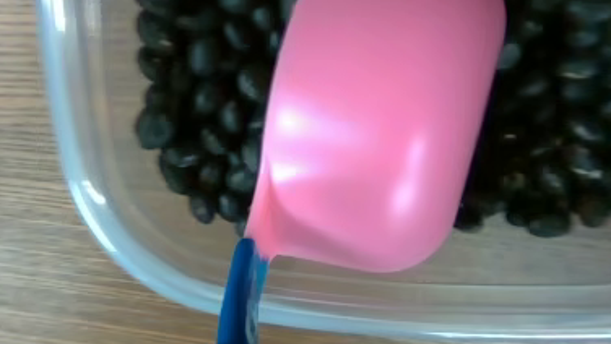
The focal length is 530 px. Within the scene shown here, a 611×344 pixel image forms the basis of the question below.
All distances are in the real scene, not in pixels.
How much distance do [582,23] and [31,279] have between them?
207 millimetres

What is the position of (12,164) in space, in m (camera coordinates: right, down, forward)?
(-0.109, -0.003, 0.185)

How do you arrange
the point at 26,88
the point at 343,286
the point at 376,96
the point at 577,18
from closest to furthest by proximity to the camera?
the point at 376,96
the point at 577,18
the point at 26,88
the point at 343,286

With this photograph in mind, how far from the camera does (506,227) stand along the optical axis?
20.0 cm

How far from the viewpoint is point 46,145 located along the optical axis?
18.2cm

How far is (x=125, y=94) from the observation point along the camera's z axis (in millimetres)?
172

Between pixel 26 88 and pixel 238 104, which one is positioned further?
pixel 26 88

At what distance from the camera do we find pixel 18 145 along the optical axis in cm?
18.2

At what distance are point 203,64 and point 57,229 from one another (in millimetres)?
106

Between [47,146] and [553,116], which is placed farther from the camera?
[47,146]

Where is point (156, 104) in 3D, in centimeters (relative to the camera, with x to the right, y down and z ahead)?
(-4.0, -1.8, 13.8)

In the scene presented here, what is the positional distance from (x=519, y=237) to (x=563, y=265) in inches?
0.84

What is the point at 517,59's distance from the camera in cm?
14.4

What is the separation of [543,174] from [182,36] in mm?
99

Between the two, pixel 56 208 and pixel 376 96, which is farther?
pixel 56 208

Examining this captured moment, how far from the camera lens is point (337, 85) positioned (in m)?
0.105

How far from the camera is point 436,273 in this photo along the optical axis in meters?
0.206

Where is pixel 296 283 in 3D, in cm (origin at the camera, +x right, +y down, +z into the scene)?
(-0.4, 4.4, 20.6)

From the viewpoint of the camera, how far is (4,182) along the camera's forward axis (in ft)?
0.614

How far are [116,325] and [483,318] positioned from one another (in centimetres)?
15.1

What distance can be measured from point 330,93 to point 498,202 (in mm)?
68

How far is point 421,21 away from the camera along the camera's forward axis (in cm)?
10.7

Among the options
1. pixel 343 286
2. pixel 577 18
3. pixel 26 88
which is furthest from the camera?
pixel 343 286
